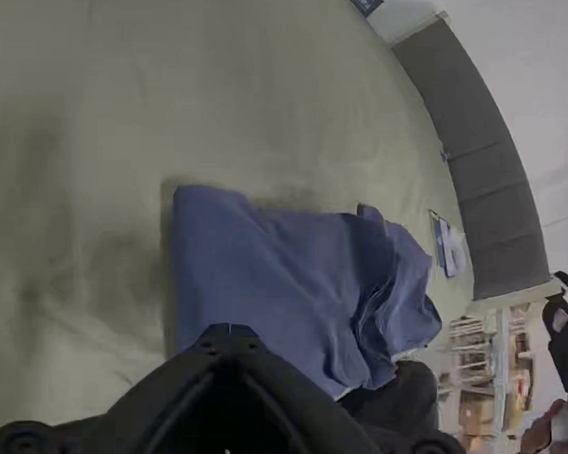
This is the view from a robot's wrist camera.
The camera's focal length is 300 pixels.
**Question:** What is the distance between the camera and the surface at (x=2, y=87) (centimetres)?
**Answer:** roughly 9.4 centimetres

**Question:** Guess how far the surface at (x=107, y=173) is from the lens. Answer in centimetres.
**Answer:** roughly 13.9 centimetres

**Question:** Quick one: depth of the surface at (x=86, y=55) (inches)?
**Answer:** roughly 5.4 inches

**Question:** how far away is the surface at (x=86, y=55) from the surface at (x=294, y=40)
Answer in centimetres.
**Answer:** roughly 32.1 centimetres

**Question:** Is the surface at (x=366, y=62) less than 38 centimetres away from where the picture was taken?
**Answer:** no

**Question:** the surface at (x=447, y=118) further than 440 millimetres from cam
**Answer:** yes

